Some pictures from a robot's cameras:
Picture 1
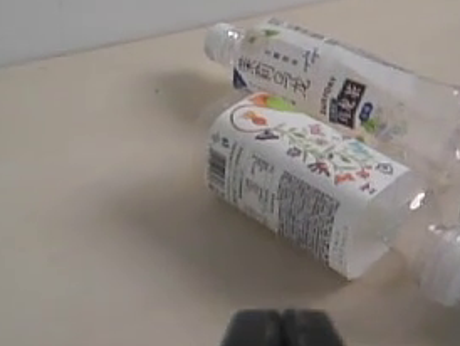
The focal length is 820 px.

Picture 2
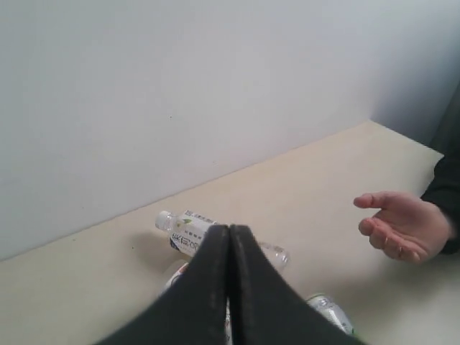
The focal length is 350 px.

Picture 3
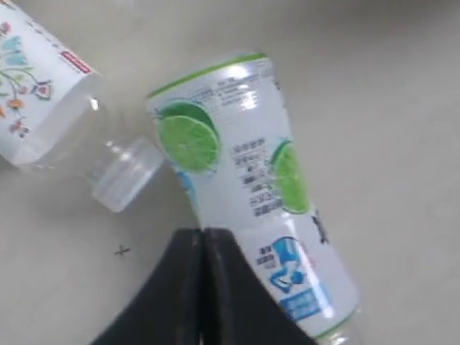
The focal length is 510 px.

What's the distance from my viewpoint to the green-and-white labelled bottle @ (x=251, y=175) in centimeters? about 24.1 centimeters
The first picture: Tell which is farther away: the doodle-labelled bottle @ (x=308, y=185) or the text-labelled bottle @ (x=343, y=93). the text-labelled bottle
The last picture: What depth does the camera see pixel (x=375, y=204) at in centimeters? about 31.3 centimeters
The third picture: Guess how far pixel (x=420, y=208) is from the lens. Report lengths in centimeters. about 31.5 centimeters
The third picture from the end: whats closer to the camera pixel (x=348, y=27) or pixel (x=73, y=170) pixel (x=73, y=170)
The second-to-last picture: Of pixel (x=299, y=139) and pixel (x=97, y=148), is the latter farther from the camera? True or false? false
